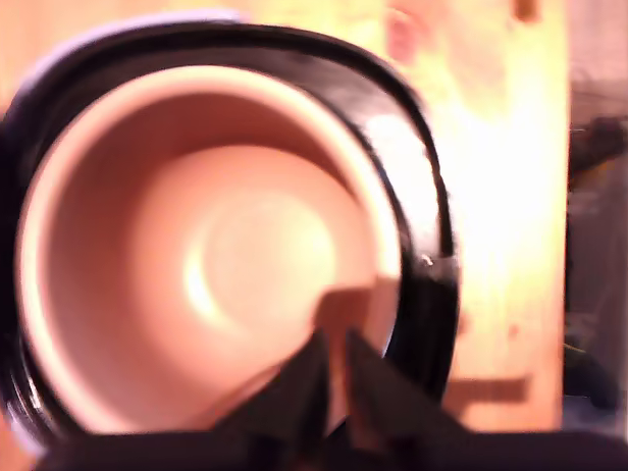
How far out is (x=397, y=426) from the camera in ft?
0.261

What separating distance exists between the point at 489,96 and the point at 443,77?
22mm

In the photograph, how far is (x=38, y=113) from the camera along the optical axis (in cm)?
22.6

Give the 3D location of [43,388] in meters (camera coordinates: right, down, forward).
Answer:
(-0.129, 0.073, 0.222)

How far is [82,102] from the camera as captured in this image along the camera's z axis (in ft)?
0.748

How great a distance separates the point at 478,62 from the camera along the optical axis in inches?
8.12

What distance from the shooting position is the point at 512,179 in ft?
0.679

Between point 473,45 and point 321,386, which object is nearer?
point 321,386

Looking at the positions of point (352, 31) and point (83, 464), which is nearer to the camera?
point (83, 464)

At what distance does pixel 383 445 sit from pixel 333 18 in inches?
7.48

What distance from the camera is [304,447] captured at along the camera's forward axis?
9.2cm

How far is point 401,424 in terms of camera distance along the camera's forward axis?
0.263 ft

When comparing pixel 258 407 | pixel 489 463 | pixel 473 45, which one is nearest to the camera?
pixel 489 463

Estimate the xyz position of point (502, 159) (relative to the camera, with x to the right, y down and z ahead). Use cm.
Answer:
(8.4, -3.4, 20.7)

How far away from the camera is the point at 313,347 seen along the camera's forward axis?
0.117 m

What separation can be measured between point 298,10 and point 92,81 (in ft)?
0.346

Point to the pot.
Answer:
(191,256)
